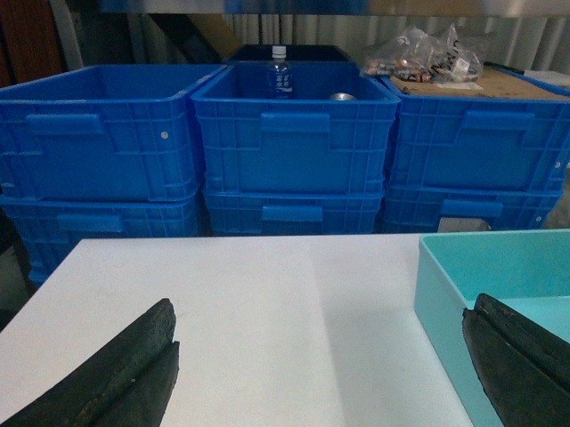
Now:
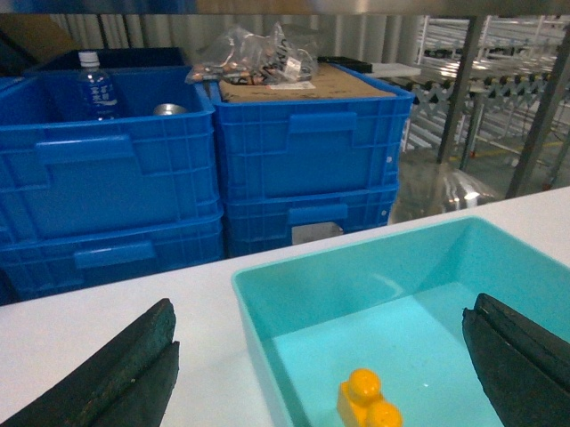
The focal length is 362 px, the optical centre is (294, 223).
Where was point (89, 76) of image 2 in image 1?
[276, 66]
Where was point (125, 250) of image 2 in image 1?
[301, 211]
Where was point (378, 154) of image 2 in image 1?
[547, 158]
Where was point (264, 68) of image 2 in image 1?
[433, 67]
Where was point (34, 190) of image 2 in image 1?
[247, 151]
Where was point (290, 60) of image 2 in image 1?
[460, 61]
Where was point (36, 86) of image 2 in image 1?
[234, 72]
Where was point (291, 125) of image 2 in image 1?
[465, 121]
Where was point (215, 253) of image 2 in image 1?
[369, 227]
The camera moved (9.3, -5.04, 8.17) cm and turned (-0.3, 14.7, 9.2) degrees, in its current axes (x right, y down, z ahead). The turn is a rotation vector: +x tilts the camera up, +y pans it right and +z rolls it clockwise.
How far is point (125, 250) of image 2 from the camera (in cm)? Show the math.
Match in image 1: (301, 211)
Lens distortion: small
Corrected for the turn = (301, 211) rotated by (0.3, -14.7, -9.2) degrees = (205, 215)
Shift in x = 205 - 125 = 80 px
Pixels from centre = 205 - 294 = -89 px
Depth = (focal length × move right - pixels from centre × move ahead) / shift = (362 × 9.3 - (-89) × 8.17) / 80 = (3366.6 - (-727.13)) / 80 = 4093.73 / 80 = 51.2 cm
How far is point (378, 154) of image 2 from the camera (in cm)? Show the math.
Match in image 1: (547, 158)
Lens distortion: small
Corrected for the turn = (547, 158) rotated by (0.3, -14.7, -9.2) degrees = (417, 136)
Shift in x = 417 - 378 = 39 px
Pixels from centre = 417 - 294 = 123 px
Depth = (focal length × move right - pixels from centre × move ahead) / shift = (362 × 9.3 - 123 × 8.17) / 39 = (3366.6 - 1004.91) / 39 = 2361.69 / 39 = 60.6 cm
